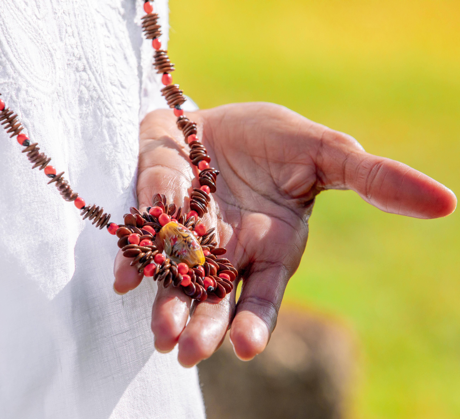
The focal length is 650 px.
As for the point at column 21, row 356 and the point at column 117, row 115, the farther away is the point at column 117, row 115.
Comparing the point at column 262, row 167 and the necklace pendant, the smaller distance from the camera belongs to the necklace pendant.
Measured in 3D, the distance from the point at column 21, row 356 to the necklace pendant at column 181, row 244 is 3.3 in.
